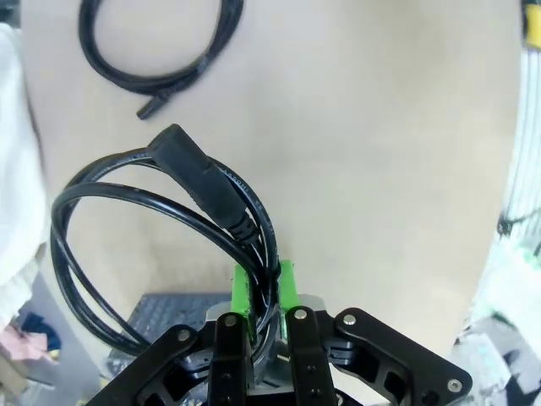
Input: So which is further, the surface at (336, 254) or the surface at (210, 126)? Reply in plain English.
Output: The surface at (336, 254) is more distant.
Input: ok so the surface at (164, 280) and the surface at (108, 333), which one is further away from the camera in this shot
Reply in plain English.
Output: I'd go with the surface at (164, 280).
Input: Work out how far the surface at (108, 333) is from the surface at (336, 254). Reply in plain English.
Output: It's about 276 mm.
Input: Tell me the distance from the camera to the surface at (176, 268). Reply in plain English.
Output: 374 mm.
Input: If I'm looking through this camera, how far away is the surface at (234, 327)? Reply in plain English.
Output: It's about 102 mm away.
